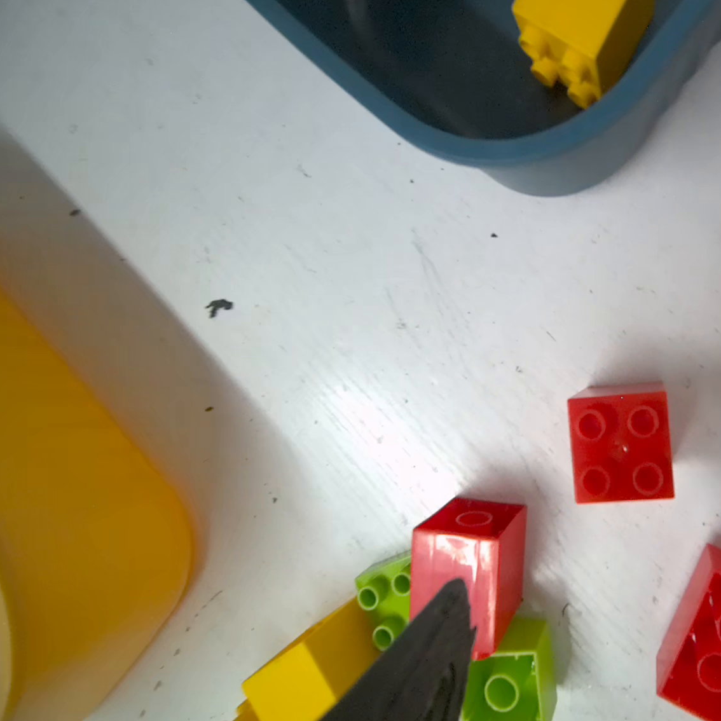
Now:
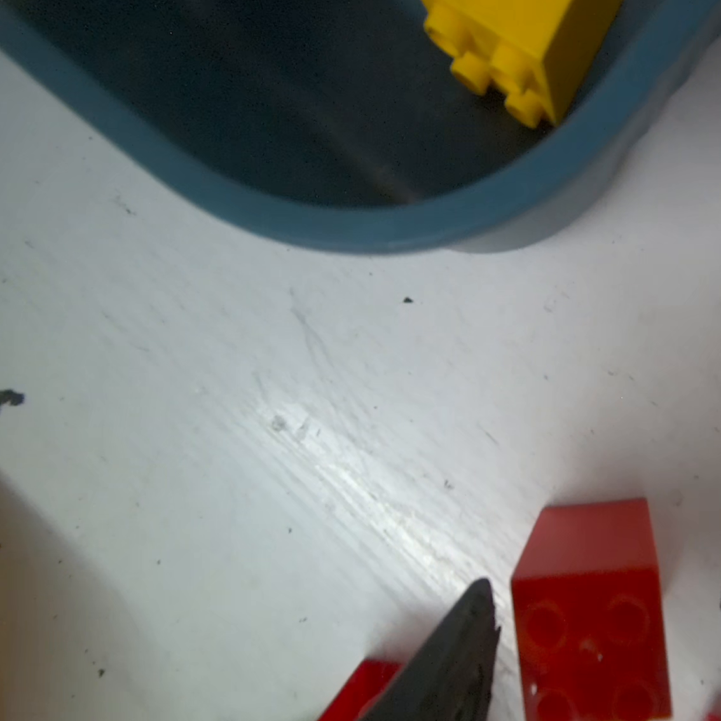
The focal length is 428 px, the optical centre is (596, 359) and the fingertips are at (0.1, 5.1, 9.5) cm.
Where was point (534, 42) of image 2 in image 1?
[590, 47]
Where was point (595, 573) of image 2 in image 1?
[624, 394]
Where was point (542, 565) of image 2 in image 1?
[586, 393]
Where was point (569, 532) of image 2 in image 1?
[605, 389]
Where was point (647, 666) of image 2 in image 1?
[657, 454]
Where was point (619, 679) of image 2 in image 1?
[638, 461]
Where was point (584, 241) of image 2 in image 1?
[621, 192]
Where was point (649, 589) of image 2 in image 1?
[660, 404]
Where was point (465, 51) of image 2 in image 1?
[543, 56]
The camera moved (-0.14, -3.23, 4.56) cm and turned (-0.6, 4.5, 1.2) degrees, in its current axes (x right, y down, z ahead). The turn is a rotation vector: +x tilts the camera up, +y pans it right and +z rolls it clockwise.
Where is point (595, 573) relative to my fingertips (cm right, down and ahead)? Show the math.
Match in image 1: (624, 394)
Lens distortion: small
With the camera's turn undone = (624, 394) rotated by (0.6, -4.5, -1.2) degrees = (591, 389)
Shift in y = 389 - 573 = -184 px
Pixels from centre = 389 - 359 = 30 px
Depth = (focal length * move down - pixels from centre * move ahead) / shift = (428 * (-3.23) - 30 * 4.56) / (-184) = (-1382.44 - 136.8) / (-184) = -1519.24 / (-184) = 8.3 cm
Right of the camera: about 0.0 cm
Down from the camera: about 3.9 cm
Offset = (right, down, depth) - fingertips = (0.0, 3.9, 8.3) - (0.1, 5.1, 9.5) = (-0.1, -1.2, -1.2) cm
Between the fingers? maybe
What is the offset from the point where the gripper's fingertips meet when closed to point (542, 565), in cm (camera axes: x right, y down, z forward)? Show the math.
Match in image 1: (586, 393)
Lens distortion: small
With the camera's turn undone = (586, 393) rotated by (0.6, -4.5, -1.2) degrees = (553, 389)
Shift in y = 389 - 565 = -176 px
Pixels from centre = 389 - 359 = 30 px
Depth = (focal length * move down - pixels from centre * move ahead) / shift = (428 * (-3.23) - 30 * 4.56) / (-176) = (-1382.44 - 136.8) / (-176) = -1519.24 / (-176) = 8.6 cm
Right of the camera: about -1.1 cm
Down from the camera: about 3.9 cm
Offset = (right, down, depth) - fingertips = (-1.1, 3.9, 8.6) - (0.1, 5.1, 9.5) = (-1.2, -1.2, -0.9) cm
Between the fingers? maybe
